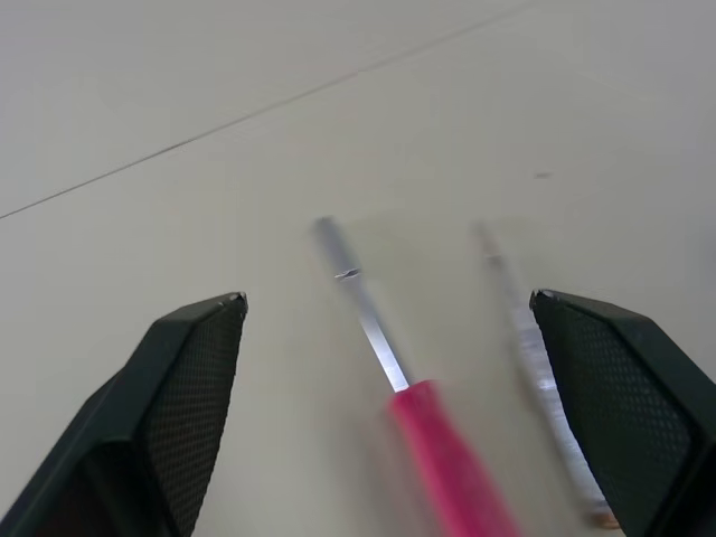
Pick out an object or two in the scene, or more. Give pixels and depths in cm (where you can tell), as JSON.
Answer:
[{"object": "slim silver screwdriver", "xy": [526, 337]}, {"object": "pink-handled screwdriver", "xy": [448, 471], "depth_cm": 14.6}]

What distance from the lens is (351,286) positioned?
0.191 m

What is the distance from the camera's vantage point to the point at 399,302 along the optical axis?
185 mm

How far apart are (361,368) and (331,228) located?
0.071m

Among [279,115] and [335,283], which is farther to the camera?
[279,115]

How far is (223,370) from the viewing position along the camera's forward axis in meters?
0.087

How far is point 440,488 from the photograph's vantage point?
0.475ft

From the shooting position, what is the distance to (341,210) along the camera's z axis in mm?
214

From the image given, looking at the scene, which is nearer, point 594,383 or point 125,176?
point 594,383

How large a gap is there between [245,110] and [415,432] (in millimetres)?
202

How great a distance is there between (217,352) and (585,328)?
68mm

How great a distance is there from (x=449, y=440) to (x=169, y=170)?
196 mm

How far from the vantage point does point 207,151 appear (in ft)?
0.801

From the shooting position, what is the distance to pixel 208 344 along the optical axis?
7.9 centimetres

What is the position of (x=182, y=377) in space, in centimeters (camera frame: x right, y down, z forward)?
(-2.7, 1.6, 6.8)

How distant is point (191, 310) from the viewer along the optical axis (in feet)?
0.270

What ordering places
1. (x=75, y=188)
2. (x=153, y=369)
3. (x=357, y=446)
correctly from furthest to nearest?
(x=75, y=188) > (x=357, y=446) > (x=153, y=369)

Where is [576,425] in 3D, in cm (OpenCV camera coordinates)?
(4.2, 3.0, 8.3)
